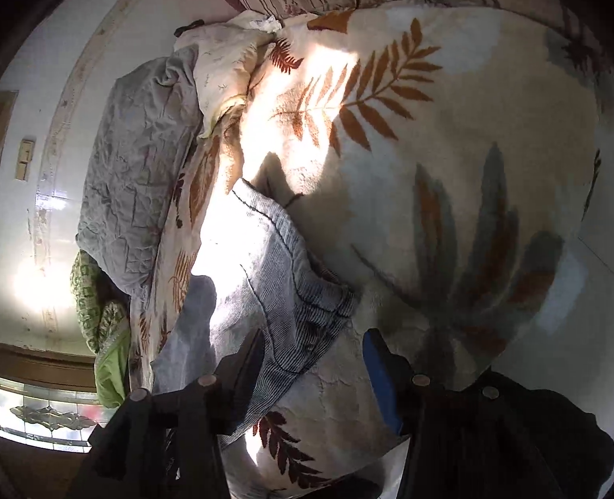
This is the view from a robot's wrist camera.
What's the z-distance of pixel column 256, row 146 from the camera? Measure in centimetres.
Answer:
Roughly 26.3 centimetres from the viewpoint.
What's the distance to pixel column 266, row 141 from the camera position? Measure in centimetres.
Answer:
About 23.9 centimetres from the camera.
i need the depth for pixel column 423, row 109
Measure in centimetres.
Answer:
Somewhere near 12.4 centimetres.
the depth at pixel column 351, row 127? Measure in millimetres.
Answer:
The camera is 164 millimetres from pixel column 351, row 127.
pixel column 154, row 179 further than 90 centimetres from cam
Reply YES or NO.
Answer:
NO.
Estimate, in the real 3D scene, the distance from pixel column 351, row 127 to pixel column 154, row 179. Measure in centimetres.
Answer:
Roughly 45.4 centimetres in a straight line.
